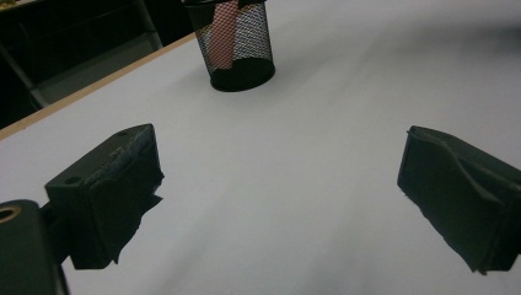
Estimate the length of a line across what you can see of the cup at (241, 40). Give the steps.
Actual size: about 8.0 cm
Endpoints: (199, 47), (270, 37)
Size in pixels = sqrt((270 - 199)^2 + (47 - 37)^2) = 72 px
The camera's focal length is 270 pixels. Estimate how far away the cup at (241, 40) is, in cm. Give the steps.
Depth = focal length * actual size / size in pixels = 270 * 8.0 / 72 = 30.0 cm
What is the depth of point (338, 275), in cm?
13.8
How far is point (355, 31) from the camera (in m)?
0.394
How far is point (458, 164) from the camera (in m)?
0.065
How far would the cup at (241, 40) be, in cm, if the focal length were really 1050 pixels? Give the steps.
Depth = focal length * actual size / size in pixels = 1050 * 8.0 / 72 = 116.7 cm
